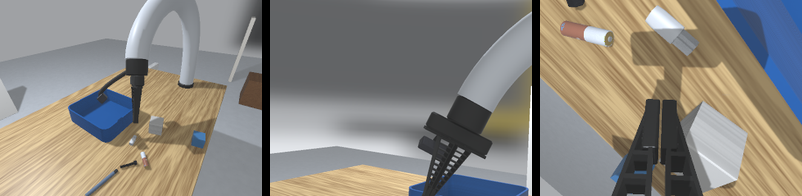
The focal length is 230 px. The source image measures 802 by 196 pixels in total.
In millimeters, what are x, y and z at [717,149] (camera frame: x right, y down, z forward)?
(35, 39, 184)

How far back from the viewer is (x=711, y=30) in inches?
6.18

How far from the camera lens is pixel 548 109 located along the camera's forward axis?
6.838 feet

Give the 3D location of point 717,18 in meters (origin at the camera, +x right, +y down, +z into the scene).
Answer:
(0.031, -0.053, 0.150)

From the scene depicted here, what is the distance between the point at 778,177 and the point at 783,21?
16.9 centimetres

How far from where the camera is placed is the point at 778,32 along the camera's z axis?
0.333ft

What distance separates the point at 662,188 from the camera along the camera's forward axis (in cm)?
36.2

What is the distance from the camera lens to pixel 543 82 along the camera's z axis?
1795 mm

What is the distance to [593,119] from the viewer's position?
1.025 feet

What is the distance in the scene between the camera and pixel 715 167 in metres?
0.177

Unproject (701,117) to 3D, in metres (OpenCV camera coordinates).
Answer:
(0.025, 0.016, 0.193)

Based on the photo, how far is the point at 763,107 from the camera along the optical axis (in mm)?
183

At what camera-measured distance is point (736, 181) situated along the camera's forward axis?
10.46 inches
